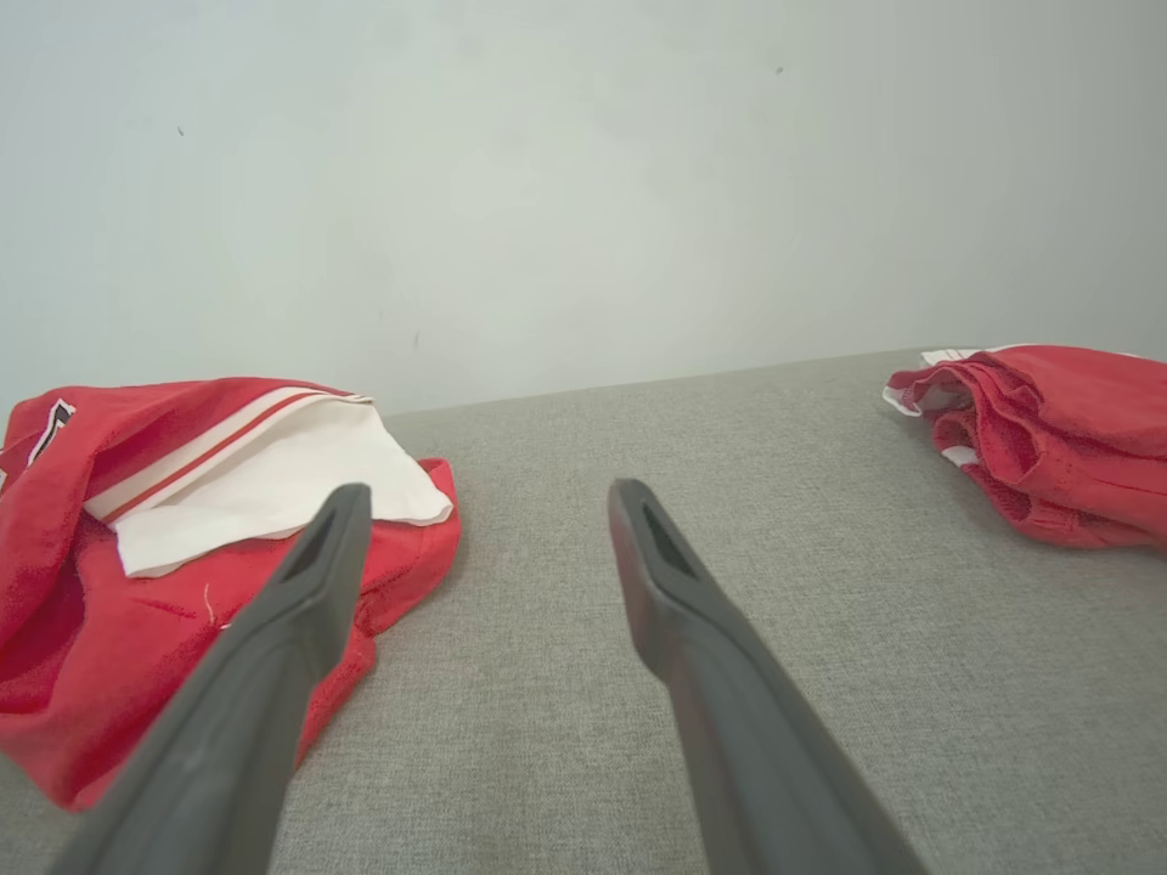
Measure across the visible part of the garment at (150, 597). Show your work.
True span ~ 18.0 cm
Edge pixels: (24, 767), (309, 384)
Span in the image = sqrt((309 - 24)**2 + (767 - 384)**2) = 477 px
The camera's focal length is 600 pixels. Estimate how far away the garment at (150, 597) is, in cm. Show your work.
Depth = focal length * true span / span in the image = 600 * 18.0 / 477 = 22.6 cm
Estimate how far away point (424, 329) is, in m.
0.614
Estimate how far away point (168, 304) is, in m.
0.623
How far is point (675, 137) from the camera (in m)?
0.507
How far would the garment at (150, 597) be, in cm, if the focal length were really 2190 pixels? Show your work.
Depth = focal length * true span / span in the image = 2190 * 18.0 / 477 = 82.6 cm
